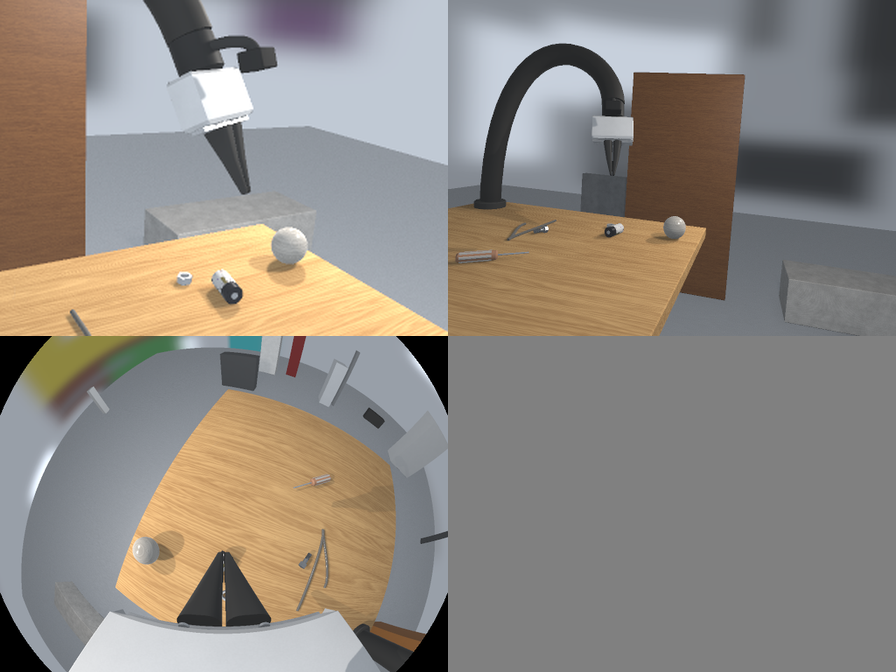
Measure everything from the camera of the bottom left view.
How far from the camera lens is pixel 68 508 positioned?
123.9 centimetres

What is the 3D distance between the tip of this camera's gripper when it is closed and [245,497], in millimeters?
198

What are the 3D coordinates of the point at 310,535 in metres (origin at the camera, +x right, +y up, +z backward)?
(0.192, -0.069, -0.289)

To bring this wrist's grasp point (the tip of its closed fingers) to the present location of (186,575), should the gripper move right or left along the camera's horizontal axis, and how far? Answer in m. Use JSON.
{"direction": "left", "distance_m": 0.077}

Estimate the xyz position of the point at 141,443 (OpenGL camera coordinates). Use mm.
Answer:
(-937, 684, -1418)

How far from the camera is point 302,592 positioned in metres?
0.252

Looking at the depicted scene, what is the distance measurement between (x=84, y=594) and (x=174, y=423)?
221.7cm

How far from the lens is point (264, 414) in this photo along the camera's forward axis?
15.85 inches

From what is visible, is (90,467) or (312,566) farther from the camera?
(90,467)

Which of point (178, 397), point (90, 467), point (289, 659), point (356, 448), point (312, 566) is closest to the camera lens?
point (289, 659)

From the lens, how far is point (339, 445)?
363 mm

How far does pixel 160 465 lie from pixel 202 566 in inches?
49.95

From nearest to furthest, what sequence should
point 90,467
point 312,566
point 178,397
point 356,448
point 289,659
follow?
point 289,659 → point 312,566 → point 356,448 → point 90,467 → point 178,397

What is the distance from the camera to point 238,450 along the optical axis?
36.1 cm

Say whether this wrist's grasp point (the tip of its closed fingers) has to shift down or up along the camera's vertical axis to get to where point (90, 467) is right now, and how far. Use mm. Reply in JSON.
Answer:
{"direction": "up", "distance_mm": 541}

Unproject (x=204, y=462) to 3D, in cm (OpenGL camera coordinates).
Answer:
(-4.9, 10.2, -35.5)

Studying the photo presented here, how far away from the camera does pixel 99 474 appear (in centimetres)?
133.9

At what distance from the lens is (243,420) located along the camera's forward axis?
39.6 cm

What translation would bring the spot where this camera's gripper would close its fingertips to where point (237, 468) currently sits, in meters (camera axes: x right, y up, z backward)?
(0.032, 0.133, -0.204)

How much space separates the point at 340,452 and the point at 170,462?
4.289 feet

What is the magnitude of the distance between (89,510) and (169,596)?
1.697 m

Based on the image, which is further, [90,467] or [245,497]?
[90,467]

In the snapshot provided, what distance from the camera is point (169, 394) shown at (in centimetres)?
170.4

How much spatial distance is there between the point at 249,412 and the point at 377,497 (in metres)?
0.506

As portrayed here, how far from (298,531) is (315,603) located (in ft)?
0.590

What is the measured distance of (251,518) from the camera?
308 mm

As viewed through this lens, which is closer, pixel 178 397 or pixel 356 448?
pixel 356 448
